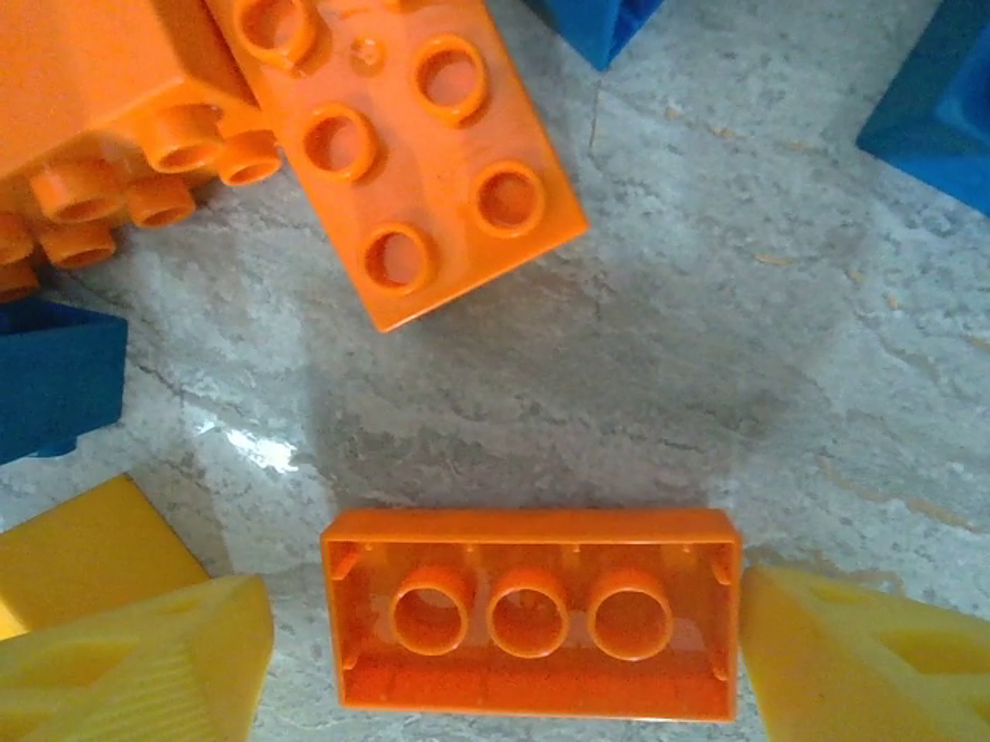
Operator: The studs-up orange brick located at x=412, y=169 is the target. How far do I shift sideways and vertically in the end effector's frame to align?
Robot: Left 1.2 centimetres, up 6.3 centimetres
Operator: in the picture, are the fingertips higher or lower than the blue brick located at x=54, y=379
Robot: Lower
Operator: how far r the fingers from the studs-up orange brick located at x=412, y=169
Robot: 6.4 centimetres
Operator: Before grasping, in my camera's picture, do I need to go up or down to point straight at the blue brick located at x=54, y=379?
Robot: Up
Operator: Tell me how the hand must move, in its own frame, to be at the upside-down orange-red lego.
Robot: Right 0.5 centimetres, down 0.5 centimetres, forward 0.3 centimetres
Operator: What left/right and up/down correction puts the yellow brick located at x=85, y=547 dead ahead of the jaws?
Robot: Left 6.8 centimetres, up 0.4 centimetres
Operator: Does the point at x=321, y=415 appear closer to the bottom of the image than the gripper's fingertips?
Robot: No
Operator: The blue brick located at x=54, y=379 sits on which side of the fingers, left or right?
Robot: Left
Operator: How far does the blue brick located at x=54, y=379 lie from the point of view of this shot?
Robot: 9.3 centimetres
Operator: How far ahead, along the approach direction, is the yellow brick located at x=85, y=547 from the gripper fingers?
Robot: 0.7 centimetres
